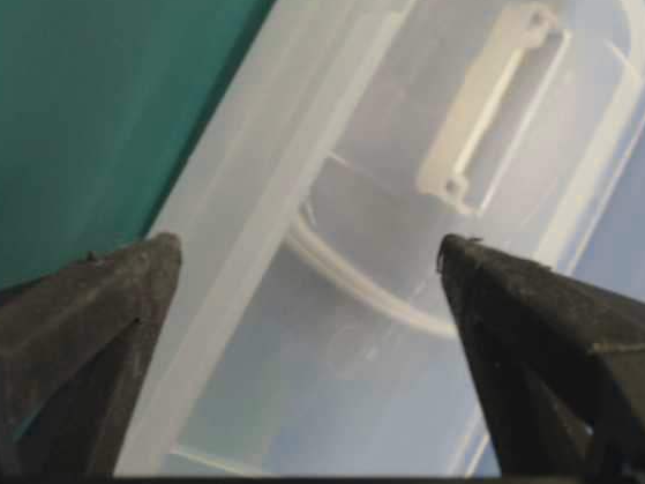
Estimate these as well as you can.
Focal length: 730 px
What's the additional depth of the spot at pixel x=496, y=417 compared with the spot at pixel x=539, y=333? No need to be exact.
1 inch.
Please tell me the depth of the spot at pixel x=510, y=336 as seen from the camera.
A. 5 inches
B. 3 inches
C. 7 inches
A.
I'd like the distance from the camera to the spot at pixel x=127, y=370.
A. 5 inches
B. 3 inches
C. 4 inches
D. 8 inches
A.
